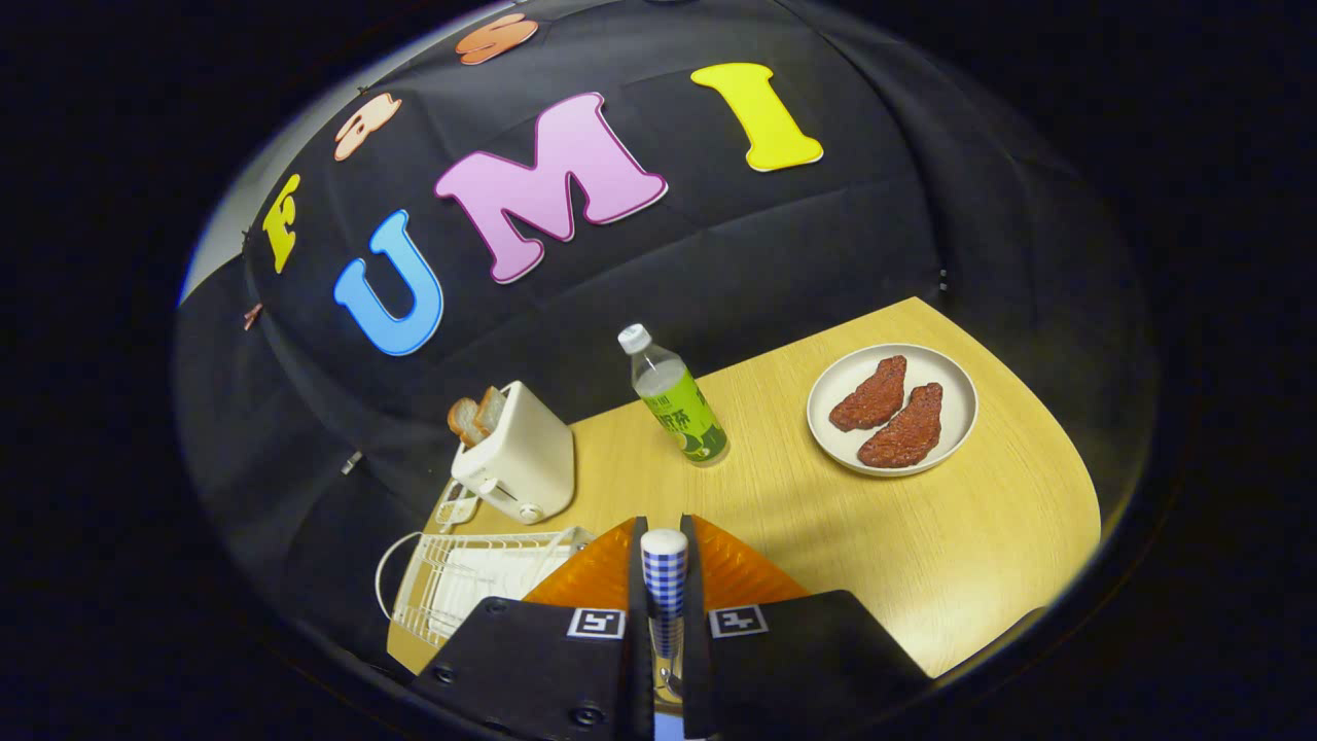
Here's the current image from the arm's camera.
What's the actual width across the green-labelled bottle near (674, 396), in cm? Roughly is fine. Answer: 6 cm.
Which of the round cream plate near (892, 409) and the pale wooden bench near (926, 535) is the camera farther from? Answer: The round cream plate.
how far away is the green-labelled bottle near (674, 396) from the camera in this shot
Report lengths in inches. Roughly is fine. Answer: 13 in.
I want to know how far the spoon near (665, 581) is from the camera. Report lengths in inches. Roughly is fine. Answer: 3 in.
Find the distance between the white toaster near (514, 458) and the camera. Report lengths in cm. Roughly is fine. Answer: 37 cm.
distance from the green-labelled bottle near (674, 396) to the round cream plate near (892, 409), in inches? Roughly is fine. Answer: 9 in.
